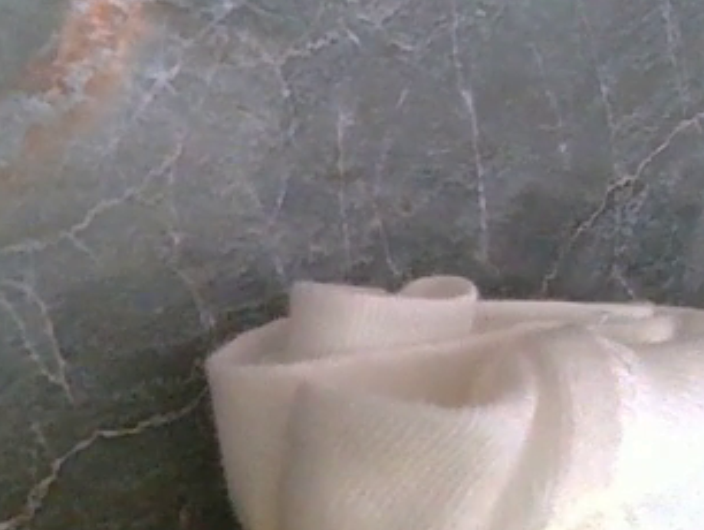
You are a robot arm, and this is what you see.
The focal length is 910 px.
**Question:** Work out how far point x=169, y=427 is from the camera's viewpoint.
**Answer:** The camera is 3.4 inches from point x=169, y=427.

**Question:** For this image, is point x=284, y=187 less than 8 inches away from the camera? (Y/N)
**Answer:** Y

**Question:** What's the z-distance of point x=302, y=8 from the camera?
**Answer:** 3.5 inches from the camera.

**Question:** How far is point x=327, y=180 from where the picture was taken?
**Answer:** Roughly 3.7 inches.

